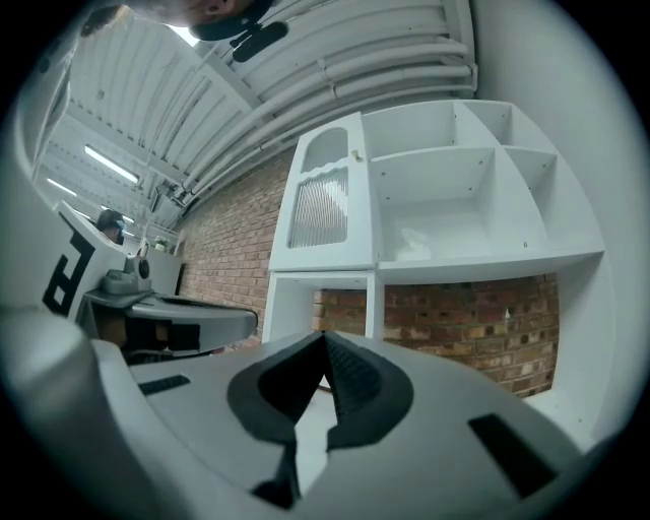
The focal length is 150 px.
From where the camera sits, does the surface at (190, 173) lie nearer than the tiny knob?

Nope.

I'm wondering how far the surface at (312, 298) is from the surface at (261, 224).

Somewhere around 724 millimetres.

Quick one: depth of the surface at (285, 147)?

Approximately 1285 millimetres.

Where in the image can you see the cabinet door?

(323, 208)

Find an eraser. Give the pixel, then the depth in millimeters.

This photo doesn't show any eraser.

